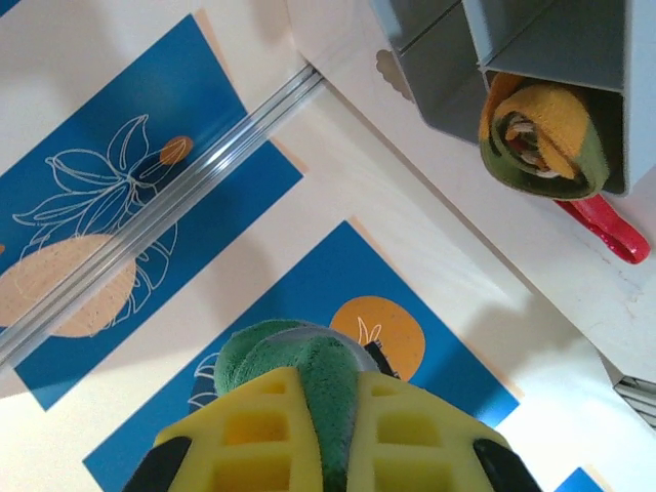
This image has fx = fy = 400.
Q: For the log: distance between the grey tray near x=554, y=42 and the red clamp near x=605, y=227? (in m)
A: About 0.197 m.
Q: Can you see whether the grey tray near x=554, y=42 or the surface at x=152, y=129 is farther from the camera?
A: The surface at x=152, y=129.
Q: Are the camera and the red clamp near x=605, y=227 separated by more than 0.15 m?
A: Yes.
Q: How far are the olive sock near x=543, y=134 and the surface at x=198, y=194 from each other? (in m)
A: About 0.654 m.
Q: What's the depth of the surface at x=289, y=34 in this frame? (in m)
A: About 0.628 m.
